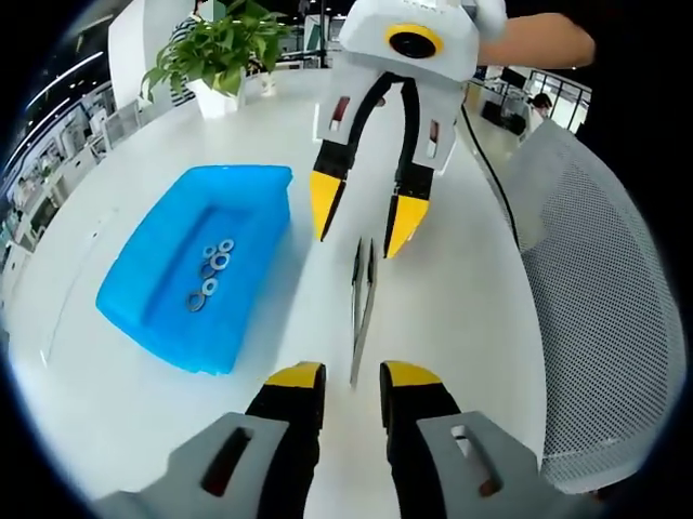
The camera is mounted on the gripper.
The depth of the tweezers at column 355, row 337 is 14.9 centimeters.
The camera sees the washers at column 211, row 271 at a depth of 16.5 centimeters.
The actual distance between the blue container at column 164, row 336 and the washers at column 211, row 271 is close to 7.0 centimeters.
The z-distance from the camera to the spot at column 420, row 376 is 9.0 centimeters.
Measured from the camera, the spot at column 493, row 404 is 11.8 centimeters away.
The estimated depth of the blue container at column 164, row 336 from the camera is 12.6 centimeters.
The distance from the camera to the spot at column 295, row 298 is 16.3 centimeters.
